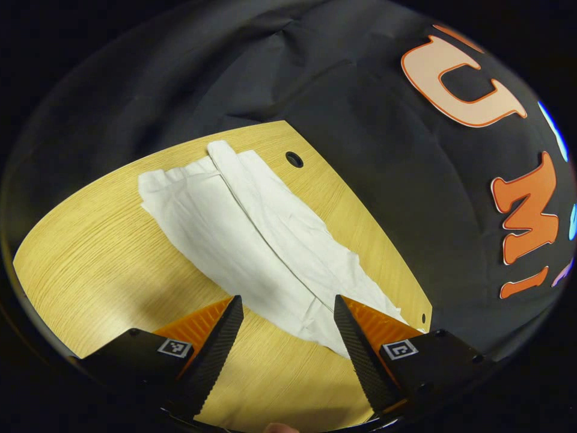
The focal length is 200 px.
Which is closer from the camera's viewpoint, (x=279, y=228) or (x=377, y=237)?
(x=279, y=228)

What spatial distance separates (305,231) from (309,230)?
12 mm

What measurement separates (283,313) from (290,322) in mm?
17

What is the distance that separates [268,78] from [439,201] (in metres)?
0.61

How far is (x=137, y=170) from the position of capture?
202 millimetres

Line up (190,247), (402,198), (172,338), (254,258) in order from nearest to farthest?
(172,338) → (190,247) → (254,258) → (402,198)

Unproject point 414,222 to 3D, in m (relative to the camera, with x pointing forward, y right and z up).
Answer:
(0.517, 0.404, -0.022)

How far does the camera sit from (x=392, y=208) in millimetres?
541

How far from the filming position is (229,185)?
28.0 centimetres

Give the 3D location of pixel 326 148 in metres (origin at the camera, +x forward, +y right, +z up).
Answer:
(0.551, 0.117, 0.239)

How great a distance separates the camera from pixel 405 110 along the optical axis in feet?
1.14

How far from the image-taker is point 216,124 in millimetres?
447

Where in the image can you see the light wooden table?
(103, 258)

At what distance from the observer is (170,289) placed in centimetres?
16.5

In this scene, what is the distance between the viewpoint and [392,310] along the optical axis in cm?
41.0

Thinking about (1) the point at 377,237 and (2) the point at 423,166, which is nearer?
(2) the point at 423,166

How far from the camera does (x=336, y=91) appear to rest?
41.1 cm

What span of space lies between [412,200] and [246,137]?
1.631ft
